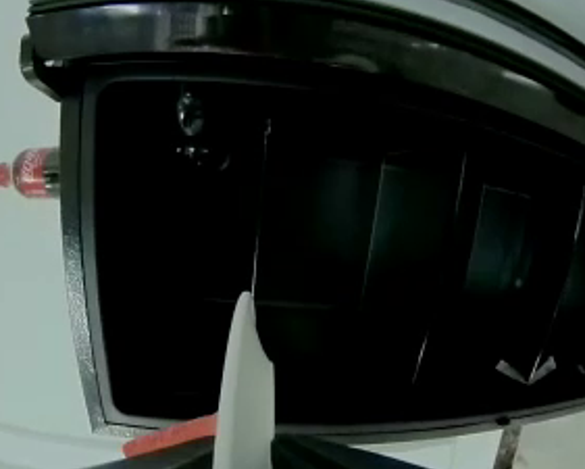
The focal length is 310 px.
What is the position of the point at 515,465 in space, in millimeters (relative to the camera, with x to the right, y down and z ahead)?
(759, 727, 755)

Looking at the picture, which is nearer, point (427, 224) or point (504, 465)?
point (427, 224)

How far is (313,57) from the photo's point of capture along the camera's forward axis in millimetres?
224

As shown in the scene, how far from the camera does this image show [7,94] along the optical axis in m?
0.50

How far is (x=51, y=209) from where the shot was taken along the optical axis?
1.765 ft

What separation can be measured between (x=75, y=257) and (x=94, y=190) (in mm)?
62

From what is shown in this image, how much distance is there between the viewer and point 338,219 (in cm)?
60.1

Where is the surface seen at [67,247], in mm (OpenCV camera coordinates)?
(-200, 6, 243)

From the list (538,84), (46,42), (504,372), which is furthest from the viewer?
(504,372)

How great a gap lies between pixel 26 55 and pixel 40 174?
6.61 inches

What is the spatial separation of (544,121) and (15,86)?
0.86 m

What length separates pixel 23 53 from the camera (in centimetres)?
17.8

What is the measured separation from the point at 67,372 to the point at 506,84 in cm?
88.1

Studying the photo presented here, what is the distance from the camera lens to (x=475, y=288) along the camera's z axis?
659 mm

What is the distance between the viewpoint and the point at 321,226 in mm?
598

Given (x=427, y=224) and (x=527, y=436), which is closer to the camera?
(x=427, y=224)

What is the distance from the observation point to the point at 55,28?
0.17 metres

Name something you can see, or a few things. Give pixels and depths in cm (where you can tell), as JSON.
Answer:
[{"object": "plate", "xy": [236, 461]}, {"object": "fridge", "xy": [375, 274], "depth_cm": 62.1}]
